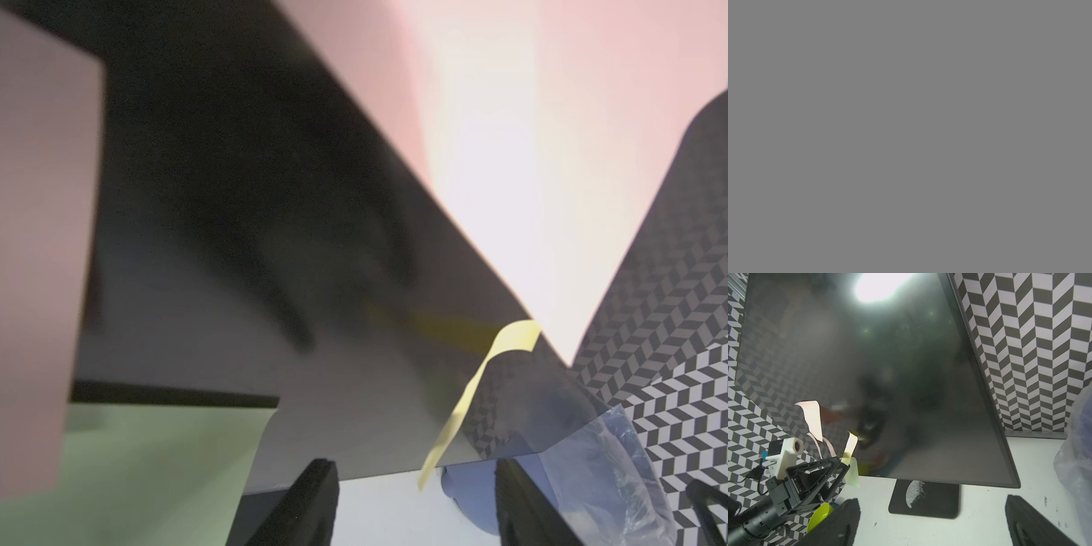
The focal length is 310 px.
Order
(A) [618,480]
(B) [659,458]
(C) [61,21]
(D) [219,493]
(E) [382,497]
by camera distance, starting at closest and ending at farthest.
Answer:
(C) [61,21], (D) [219,493], (A) [618,480], (E) [382,497], (B) [659,458]

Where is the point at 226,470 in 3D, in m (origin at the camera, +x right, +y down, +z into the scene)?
(-0.049, 0.066, 0.111)

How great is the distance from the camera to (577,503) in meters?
0.325

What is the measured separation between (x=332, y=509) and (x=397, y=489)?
40.8 cm

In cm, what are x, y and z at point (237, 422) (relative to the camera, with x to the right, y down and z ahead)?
(-4.1, 4.7, 10.4)

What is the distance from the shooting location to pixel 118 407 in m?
0.084

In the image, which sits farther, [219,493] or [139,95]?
[219,493]

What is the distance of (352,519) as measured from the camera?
0.361 m

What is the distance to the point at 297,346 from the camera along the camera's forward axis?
9.2 cm

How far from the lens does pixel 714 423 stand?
470 millimetres

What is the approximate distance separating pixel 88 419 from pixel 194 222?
0.060 m

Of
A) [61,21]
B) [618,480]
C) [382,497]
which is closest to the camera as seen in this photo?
[61,21]

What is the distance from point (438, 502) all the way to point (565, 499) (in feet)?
0.619

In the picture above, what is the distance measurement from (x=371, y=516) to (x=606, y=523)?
0.270 m

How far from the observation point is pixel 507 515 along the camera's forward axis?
0.072 m

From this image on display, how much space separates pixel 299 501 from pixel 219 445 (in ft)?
0.153

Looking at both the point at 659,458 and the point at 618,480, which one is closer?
the point at 618,480

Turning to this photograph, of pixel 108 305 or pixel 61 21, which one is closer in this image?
pixel 61 21

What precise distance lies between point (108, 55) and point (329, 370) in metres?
0.087

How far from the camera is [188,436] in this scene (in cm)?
9.7

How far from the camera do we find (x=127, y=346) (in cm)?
7.5

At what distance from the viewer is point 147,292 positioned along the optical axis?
6.7 cm

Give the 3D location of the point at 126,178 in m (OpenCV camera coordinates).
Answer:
(-0.038, -0.014, 0.053)
